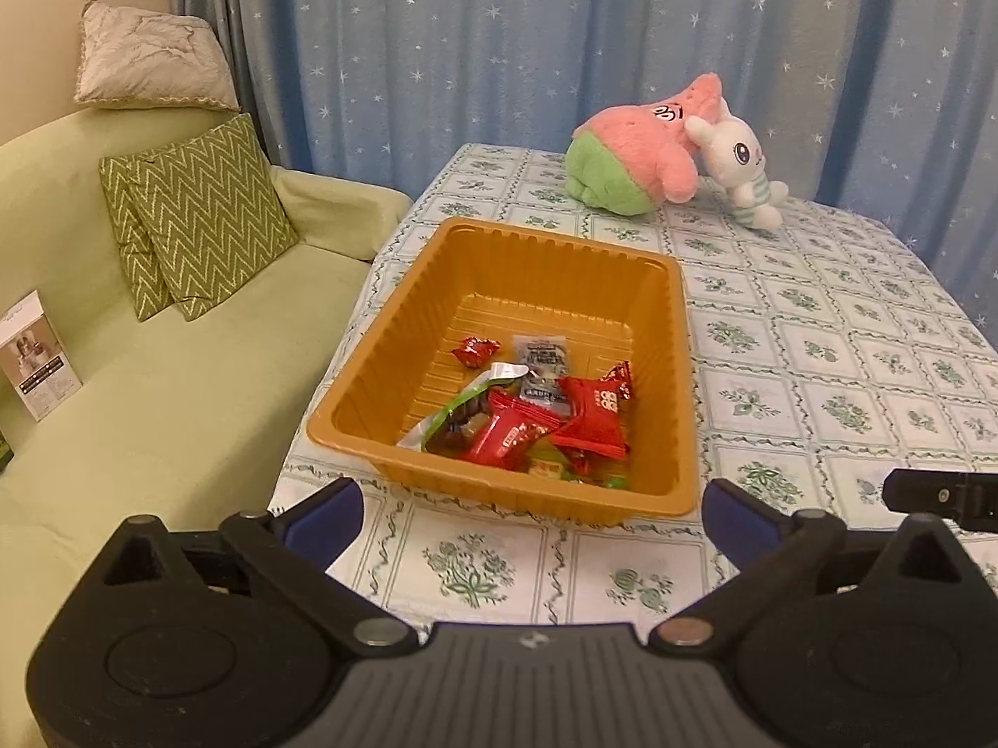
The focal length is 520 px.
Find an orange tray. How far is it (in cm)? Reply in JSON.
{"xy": [484, 279], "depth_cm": 47.8}
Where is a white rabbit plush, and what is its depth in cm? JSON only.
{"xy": [731, 147], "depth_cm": 60.4}
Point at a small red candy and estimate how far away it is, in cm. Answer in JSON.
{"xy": [591, 430], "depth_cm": 32.8}
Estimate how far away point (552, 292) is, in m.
0.47
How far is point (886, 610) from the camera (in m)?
0.06
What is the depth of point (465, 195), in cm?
65.6
